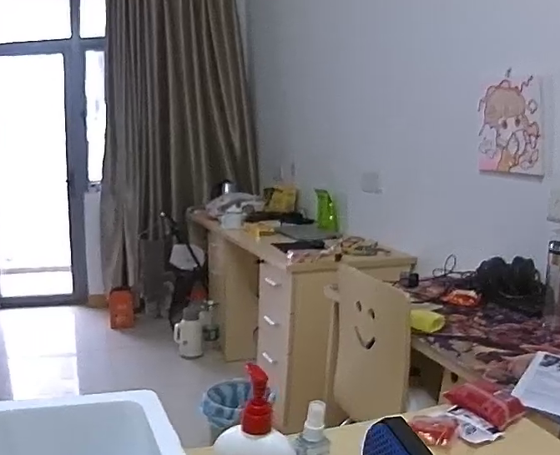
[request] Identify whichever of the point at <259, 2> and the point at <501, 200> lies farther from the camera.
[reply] point at <259, 2>
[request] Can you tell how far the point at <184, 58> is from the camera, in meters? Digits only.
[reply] 3.57
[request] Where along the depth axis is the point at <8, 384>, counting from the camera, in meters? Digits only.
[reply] 2.21
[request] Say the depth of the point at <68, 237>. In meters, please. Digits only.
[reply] 3.60
